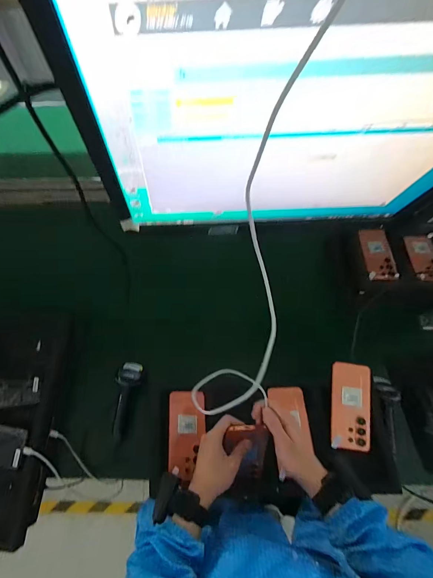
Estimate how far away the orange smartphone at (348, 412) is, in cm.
62.3
